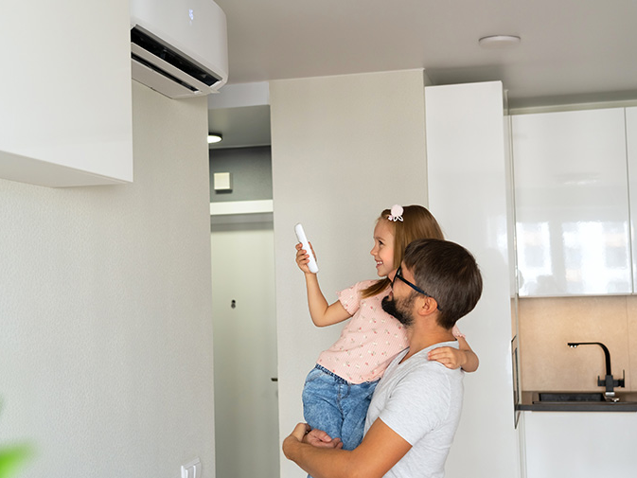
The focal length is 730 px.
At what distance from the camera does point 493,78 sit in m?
3.65

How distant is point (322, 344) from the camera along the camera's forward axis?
11.5ft

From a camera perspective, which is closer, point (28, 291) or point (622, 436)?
point (28, 291)

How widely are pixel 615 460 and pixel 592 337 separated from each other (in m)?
0.81

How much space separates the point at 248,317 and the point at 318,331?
135 centimetres

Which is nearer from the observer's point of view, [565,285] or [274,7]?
[274,7]

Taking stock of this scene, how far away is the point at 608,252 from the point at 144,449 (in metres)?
2.73

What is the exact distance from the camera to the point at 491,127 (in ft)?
11.2

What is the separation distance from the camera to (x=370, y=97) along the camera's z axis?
11.4 ft

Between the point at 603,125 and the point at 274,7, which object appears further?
the point at 603,125

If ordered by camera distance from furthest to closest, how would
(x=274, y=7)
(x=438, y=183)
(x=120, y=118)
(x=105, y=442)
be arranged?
1. (x=438, y=183)
2. (x=274, y=7)
3. (x=105, y=442)
4. (x=120, y=118)

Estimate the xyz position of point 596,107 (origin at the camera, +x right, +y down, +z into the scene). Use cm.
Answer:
(161, -76, 423)

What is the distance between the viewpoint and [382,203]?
347 cm

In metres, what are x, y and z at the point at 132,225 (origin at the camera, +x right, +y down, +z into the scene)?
(-0.57, -0.04, 2.23)

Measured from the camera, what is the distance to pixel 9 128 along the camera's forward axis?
4.06 feet

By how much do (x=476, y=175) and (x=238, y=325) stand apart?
6.73 feet

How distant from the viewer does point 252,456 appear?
15.4ft

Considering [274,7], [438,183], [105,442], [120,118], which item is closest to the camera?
[120,118]

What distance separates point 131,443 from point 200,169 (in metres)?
1.05

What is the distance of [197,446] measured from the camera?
2613mm

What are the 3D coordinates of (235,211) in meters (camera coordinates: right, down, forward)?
(-0.53, -0.18, 4.70)

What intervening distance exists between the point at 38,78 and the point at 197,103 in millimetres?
1422

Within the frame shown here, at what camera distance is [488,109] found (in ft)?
11.2
